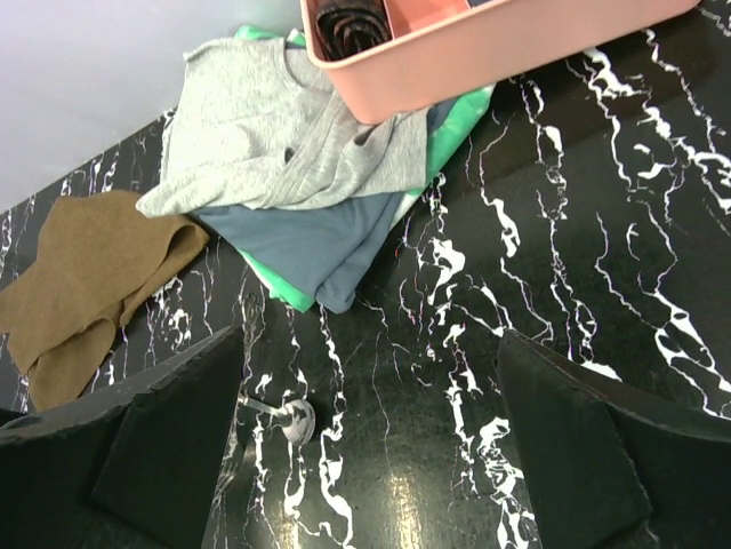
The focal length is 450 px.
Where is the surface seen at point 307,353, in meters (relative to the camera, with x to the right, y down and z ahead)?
(-0.057, 0.068, 0.412)

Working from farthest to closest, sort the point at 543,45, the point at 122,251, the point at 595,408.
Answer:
the point at 122,251 → the point at 543,45 → the point at 595,408

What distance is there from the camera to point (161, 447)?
93mm

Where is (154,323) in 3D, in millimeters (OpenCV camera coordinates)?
(-251, 51, 520)

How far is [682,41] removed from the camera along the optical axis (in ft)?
1.10

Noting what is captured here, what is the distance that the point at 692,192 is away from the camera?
30.5cm

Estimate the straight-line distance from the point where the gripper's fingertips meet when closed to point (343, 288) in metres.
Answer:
0.23

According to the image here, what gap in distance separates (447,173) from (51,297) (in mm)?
539

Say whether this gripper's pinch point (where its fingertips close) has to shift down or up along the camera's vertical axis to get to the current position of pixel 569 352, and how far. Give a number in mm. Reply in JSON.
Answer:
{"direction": "down", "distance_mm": 32}

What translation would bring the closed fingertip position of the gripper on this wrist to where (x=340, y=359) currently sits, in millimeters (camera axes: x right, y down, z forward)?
(-24, 51, 245)

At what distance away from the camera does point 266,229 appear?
0.41 m

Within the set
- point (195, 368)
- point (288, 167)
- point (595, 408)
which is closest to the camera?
point (595, 408)

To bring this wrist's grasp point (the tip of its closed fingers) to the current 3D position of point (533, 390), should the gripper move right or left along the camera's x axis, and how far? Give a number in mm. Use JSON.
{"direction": "right", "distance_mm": 44}

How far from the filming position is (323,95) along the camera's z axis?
0.42m

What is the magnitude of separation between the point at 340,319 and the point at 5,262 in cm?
66.3

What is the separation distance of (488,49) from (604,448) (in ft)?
1.08

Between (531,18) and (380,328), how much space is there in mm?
260

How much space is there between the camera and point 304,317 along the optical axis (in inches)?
16.73

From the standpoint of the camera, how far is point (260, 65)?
45.3cm

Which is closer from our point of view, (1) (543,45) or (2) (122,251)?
(1) (543,45)

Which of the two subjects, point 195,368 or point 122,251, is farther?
point 122,251

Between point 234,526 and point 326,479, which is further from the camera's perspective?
point 234,526

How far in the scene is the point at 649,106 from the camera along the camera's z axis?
33.4 centimetres

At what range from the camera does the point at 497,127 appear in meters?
0.39

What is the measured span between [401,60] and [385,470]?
312mm

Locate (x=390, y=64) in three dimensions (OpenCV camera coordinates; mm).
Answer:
(15, -159, 331)

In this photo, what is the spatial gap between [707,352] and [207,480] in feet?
0.98
